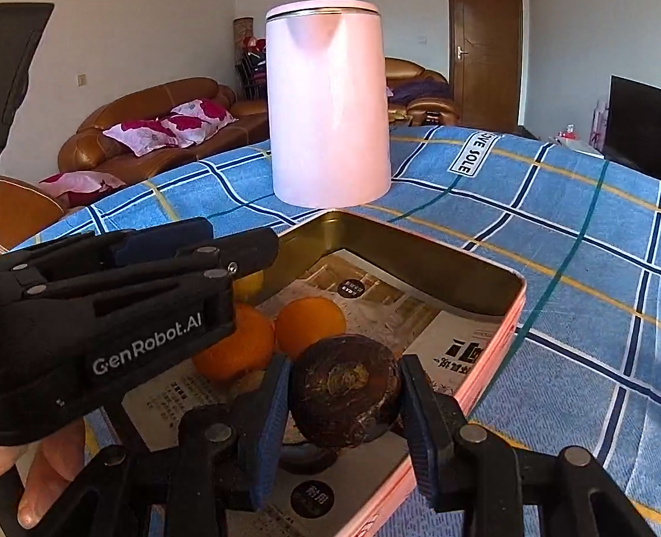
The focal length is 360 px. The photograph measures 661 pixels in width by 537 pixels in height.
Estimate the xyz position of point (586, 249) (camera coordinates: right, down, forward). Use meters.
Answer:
(0.235, -0.018, 0.267)

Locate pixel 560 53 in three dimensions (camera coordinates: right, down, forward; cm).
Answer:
(205.3, -196.0, 228.9)

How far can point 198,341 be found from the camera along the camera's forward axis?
0.292 feet

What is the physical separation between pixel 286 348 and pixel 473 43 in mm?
4417

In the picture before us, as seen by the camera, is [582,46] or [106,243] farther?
[582,46]

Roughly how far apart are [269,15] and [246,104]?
10.769ft

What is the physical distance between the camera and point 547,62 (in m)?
2.627

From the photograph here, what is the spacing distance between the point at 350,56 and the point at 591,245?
0.287 m

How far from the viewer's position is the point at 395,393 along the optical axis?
10.2cm

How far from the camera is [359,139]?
0.341m

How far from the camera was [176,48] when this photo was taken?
2830mm

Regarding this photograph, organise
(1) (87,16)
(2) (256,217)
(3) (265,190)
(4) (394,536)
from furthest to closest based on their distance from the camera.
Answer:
(1) (87,16) > (3) (265,190) > (2) (256,217) > (4) (394,536)

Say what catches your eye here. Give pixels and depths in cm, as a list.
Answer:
- dark brown round fruit [345,398]: 10.1 cm

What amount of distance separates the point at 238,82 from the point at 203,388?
14.464ft

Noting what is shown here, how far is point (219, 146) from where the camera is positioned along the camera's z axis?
225.6 cm

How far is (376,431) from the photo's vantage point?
0.322 ft

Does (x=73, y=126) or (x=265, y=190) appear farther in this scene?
(x=73, y=126)

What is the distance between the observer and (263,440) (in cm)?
7.7
